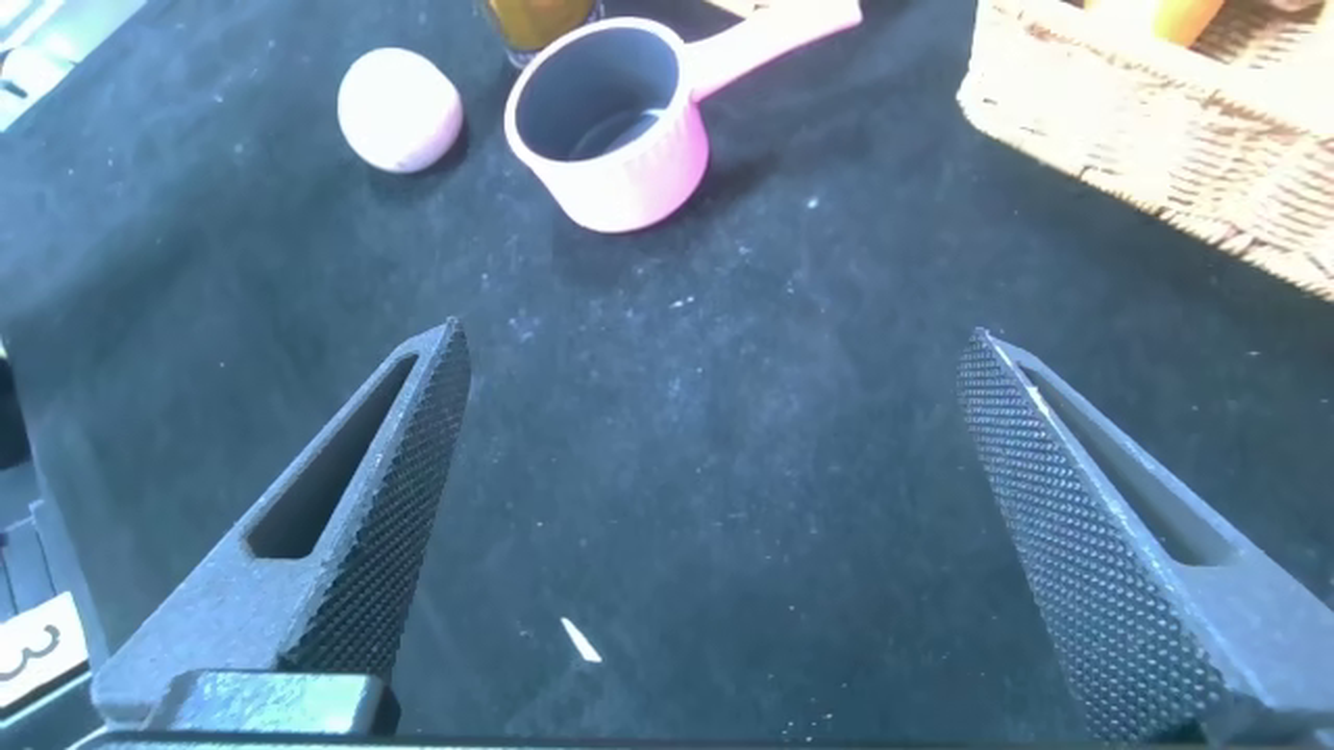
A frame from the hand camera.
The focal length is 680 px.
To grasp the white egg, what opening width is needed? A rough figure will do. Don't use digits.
Seven centimetres.

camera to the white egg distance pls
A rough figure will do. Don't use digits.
Thirty-seven centimetres.

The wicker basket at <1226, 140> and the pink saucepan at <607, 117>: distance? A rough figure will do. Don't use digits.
Twenty-seven centimetres.

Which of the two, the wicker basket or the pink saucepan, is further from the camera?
The pink saucepan.

